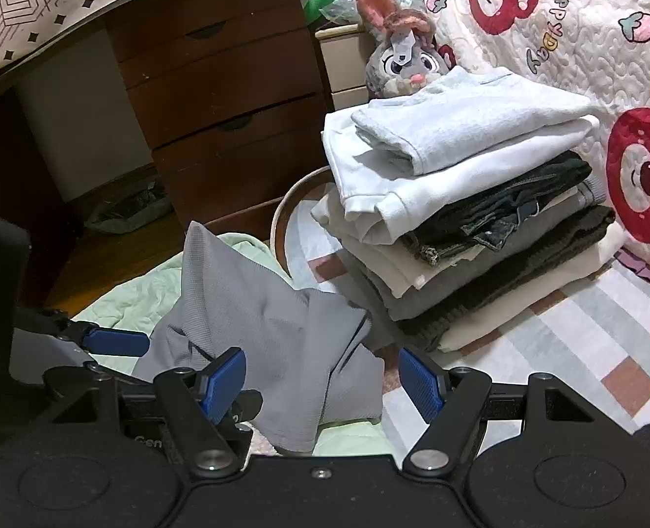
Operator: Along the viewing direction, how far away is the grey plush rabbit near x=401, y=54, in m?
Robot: Approximately 0.677 metres.
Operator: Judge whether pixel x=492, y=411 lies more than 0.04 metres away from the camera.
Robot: yep
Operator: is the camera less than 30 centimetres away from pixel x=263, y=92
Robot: nope
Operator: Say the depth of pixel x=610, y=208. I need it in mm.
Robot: Depth: 379 millimetres.
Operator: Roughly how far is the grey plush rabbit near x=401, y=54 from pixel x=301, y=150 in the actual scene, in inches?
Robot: 12.2 inches or so.
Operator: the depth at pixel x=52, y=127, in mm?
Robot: The camera is 916 millimetres from pixel x=52, y=127.
